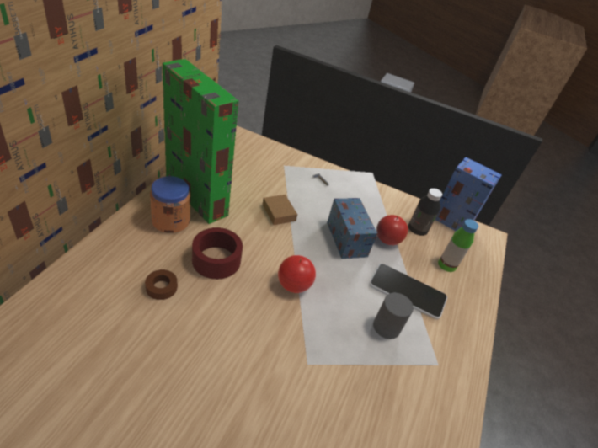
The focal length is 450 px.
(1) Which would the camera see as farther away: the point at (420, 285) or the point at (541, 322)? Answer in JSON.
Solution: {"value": "point at (541, 322)"}
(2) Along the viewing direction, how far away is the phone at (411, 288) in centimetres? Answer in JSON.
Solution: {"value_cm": 97.3}
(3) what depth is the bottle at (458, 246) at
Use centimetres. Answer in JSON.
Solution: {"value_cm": 99.1}
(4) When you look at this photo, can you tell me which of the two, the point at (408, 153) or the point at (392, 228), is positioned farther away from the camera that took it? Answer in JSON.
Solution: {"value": "point at (408, 153)"}
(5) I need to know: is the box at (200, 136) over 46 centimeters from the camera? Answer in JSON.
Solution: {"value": true}
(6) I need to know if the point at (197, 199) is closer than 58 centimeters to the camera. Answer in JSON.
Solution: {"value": false}
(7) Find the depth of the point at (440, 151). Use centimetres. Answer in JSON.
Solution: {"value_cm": 144.2}
